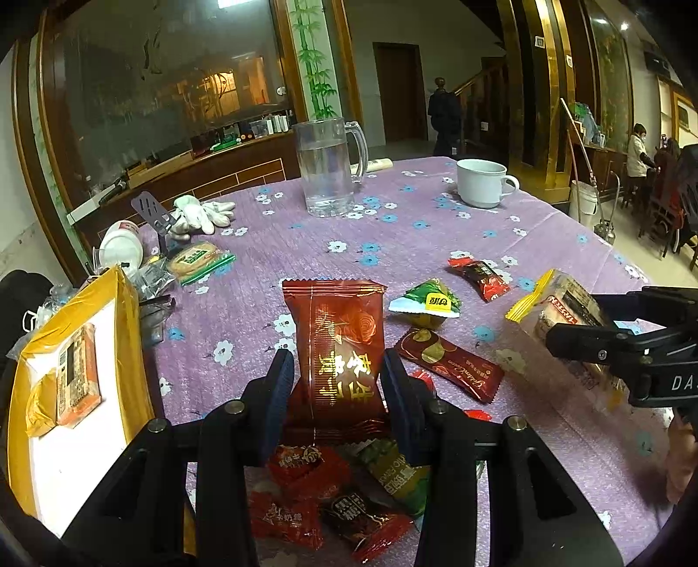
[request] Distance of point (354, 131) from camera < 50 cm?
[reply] yes
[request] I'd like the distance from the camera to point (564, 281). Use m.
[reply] 0.13 m
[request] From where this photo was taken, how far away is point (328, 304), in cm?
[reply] 12 cm
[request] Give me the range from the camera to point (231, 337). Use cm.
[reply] 23 cm
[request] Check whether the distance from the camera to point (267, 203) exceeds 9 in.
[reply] yes
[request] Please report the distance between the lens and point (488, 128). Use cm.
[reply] 260 cm
